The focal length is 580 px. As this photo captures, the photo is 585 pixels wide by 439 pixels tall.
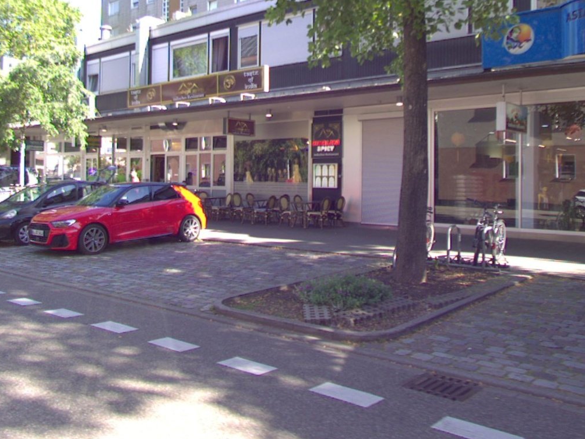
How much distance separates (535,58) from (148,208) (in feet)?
28.2

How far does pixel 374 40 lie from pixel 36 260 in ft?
25.1

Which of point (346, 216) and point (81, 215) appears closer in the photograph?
point (81, 215)

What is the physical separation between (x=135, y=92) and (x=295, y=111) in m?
5.99

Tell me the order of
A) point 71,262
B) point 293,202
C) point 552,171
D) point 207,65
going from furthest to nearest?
point 207,65 → point 293,202 → point 552,171 → point 71,262

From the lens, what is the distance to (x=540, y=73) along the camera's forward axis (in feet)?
37.2

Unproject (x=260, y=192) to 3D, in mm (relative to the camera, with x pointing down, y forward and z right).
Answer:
(-863, 19038, -1057)

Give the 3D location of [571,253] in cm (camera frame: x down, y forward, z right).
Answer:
(60, 1116, 523)

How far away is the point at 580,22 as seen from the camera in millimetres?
10411

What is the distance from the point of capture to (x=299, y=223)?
705 inches

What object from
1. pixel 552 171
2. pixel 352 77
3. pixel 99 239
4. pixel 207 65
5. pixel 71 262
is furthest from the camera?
pixel 207 65

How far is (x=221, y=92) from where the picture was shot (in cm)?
1704

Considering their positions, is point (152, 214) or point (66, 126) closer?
point (152, 214)

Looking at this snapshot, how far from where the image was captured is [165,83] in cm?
1869

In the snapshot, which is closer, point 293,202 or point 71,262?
point 71,262

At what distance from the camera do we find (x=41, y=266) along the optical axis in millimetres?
10673

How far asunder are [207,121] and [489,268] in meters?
13.4

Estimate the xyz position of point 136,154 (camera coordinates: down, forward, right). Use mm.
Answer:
(-2558, 23217, -6343)

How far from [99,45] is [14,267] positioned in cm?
1666

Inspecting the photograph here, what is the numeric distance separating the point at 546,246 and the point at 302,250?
5043 mm

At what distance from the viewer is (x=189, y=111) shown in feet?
59.2

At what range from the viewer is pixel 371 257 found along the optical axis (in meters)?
11.1

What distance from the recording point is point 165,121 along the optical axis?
814 inches
